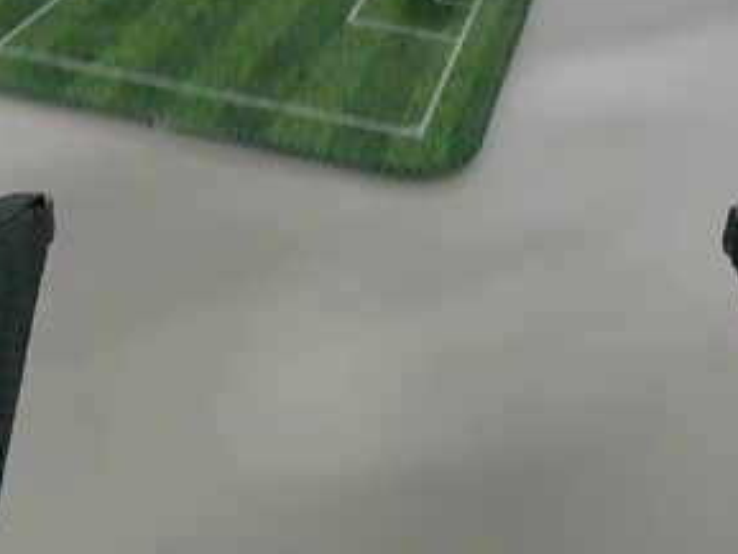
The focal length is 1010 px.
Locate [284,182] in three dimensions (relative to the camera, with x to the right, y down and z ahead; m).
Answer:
(-0.017, -0.019, 0.204)

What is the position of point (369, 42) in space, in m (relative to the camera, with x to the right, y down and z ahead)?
(0.000, -0.058, 0.246)

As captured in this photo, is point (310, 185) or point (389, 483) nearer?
point (389, 483)

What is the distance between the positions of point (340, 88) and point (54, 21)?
0.076m

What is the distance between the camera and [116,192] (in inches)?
7.79

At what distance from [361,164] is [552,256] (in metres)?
0.044

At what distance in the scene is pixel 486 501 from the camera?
0.482 feet

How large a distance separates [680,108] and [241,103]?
0.339ft

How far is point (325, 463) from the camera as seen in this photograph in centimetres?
14.9

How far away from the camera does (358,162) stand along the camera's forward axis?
20.9 cm

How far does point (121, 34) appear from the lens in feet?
0.787

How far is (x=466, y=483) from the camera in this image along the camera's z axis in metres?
0.149

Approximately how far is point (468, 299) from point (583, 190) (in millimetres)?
46

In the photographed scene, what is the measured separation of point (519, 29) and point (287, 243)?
0.105 m

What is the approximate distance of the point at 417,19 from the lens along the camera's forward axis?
257 mm

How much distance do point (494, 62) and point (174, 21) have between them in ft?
0.263

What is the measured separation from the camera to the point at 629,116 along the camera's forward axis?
0.235 m

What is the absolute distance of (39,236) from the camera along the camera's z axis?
0.327 feet

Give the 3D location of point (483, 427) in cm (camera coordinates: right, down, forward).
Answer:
(1.7, 2.3, 15.8)
